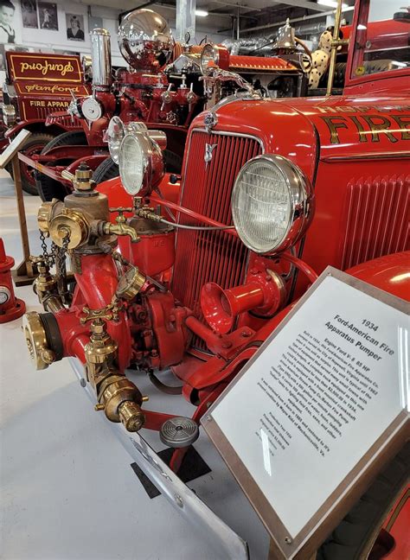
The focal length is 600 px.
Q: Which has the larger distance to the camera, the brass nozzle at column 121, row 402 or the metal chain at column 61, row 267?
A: the metal chain
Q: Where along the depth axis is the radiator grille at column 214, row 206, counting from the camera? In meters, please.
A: 1.745 m
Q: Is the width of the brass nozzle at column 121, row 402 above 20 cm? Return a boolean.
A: false
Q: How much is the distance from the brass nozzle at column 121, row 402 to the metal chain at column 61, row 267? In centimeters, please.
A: 53.2 cm
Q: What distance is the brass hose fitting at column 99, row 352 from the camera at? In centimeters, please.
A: 150.7 cm
